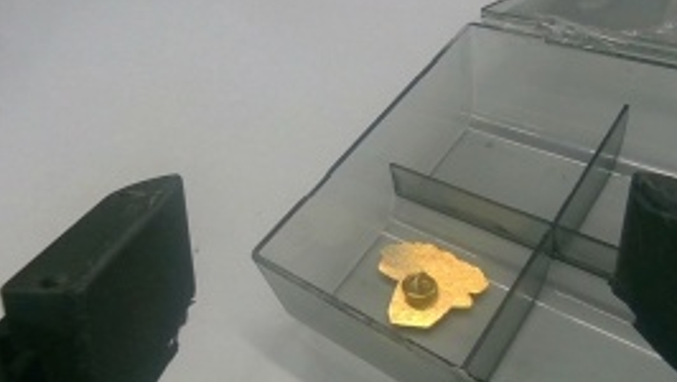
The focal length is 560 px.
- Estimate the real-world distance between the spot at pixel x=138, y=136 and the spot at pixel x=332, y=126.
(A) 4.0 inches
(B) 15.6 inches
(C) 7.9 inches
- (A) 4.0 inches
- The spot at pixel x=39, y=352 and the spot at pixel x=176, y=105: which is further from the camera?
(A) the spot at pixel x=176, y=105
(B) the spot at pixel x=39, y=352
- (A) the spot at pixel x=176, y=105
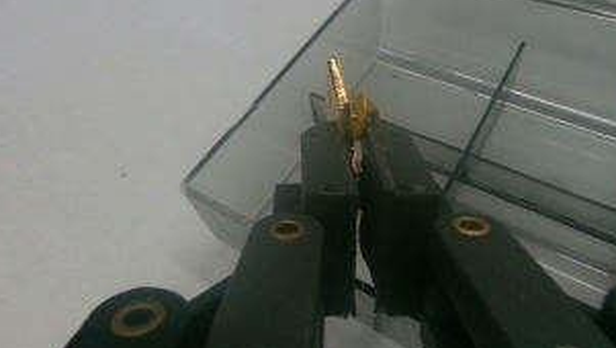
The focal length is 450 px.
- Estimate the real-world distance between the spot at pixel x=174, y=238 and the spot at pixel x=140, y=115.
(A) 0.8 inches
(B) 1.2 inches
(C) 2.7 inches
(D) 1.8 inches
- (C) 2.7 inches
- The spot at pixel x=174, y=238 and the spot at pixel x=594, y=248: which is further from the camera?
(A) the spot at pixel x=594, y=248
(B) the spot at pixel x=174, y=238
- (B) the spot at pixel x=174, y=238
